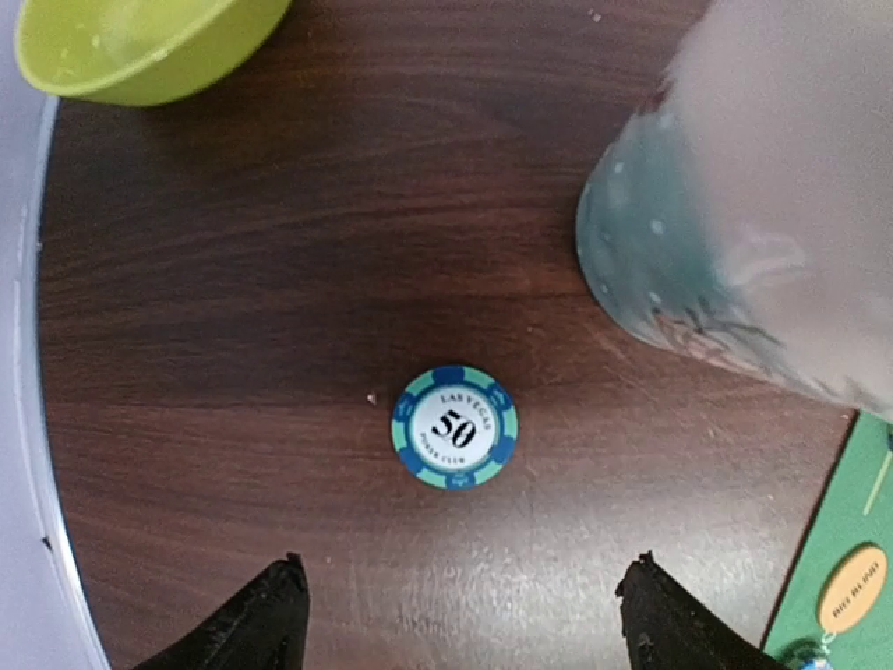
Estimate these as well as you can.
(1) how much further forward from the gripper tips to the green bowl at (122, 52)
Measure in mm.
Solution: 106 millimeters
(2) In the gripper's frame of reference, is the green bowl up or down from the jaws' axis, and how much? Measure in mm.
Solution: 142 millimeters up
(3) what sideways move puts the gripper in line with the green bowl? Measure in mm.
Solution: 142 millimeters left
